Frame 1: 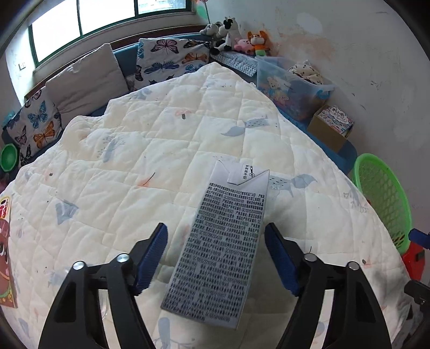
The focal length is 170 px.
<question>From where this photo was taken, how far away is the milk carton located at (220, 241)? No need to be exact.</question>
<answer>3 inches.</answer>
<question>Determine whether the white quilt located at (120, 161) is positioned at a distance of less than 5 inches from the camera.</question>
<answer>Nope.</answer>
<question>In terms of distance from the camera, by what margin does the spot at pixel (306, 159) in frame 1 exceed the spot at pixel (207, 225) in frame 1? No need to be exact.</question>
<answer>5 inches.</answer>
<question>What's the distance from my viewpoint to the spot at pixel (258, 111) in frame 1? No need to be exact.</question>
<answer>10 inches.</answer>
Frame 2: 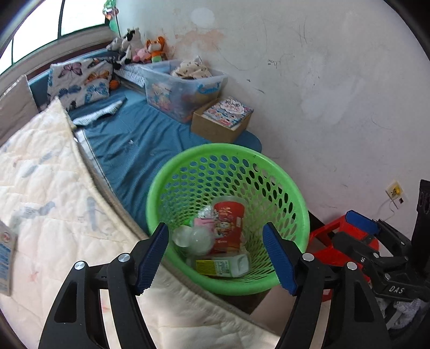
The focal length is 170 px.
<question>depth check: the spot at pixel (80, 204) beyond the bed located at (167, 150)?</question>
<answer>Nope.</answer>
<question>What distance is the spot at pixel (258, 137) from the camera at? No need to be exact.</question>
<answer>35 inches.</answer>
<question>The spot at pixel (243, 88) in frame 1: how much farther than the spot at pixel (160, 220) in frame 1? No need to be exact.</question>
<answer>5 inches.</answer>
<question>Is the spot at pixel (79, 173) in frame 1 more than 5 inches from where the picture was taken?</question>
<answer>Yep.</answer>
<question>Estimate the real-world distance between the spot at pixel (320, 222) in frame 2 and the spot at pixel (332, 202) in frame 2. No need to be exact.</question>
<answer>7 inches.</answer>
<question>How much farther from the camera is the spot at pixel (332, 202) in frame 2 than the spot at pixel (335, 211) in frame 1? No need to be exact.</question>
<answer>24 inches.</answer>
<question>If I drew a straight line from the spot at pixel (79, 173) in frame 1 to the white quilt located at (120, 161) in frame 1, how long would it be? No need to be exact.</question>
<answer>3 inches.</answer>
